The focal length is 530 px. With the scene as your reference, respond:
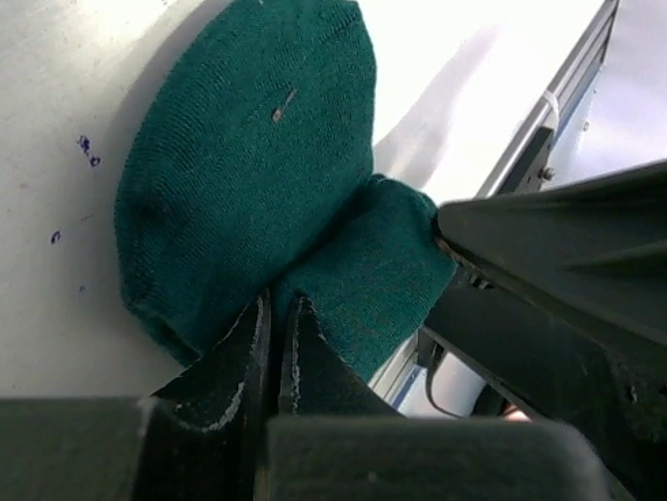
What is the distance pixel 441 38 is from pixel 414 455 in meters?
0.193

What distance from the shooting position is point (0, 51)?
7.1 centimetres

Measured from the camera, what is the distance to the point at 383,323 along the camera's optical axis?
0.152 meters

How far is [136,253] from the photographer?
10.3 cm

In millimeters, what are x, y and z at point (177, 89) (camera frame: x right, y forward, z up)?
(-29, 96, 30)

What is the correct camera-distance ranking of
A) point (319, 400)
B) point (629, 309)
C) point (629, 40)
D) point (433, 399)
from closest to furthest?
point (319, 400) → point (629, 309) → point (433, 399) → point (629, 40)

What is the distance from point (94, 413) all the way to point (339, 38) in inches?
4.37

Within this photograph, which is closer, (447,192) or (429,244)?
(429,244)

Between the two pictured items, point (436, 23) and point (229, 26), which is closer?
point (229, 26)

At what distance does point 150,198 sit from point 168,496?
0.068 metres

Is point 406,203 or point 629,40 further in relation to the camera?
point 629,40

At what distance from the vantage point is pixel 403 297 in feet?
0.509

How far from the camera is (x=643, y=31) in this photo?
19.79 inches

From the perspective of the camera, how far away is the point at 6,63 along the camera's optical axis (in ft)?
0.239

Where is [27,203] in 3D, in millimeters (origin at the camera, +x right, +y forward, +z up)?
(-50, 84, 8)

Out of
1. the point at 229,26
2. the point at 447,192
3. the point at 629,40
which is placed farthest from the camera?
the point at 629,40

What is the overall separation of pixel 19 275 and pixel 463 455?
0.270 feet

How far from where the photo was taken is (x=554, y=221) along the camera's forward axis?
14.5cm

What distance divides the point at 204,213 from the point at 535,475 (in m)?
0.091

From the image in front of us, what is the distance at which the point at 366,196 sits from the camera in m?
0.163

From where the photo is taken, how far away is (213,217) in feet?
0.370

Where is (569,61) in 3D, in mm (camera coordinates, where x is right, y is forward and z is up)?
(187, 426, 149)

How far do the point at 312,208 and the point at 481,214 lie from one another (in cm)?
4.7
